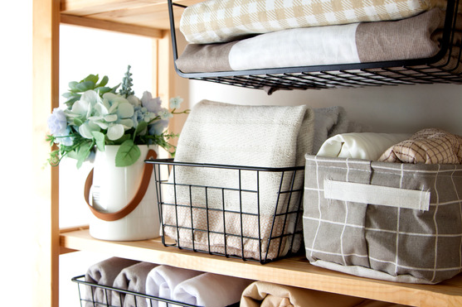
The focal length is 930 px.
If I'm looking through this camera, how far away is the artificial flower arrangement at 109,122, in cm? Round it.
about 162 cm

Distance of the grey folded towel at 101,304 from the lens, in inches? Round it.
about 67 in

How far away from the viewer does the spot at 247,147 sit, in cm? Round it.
about 151 cm

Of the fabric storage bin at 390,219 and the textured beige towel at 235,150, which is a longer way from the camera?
the textured beige towel

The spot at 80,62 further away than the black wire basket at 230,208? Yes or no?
yes

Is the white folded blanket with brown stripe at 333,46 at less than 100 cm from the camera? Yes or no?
no

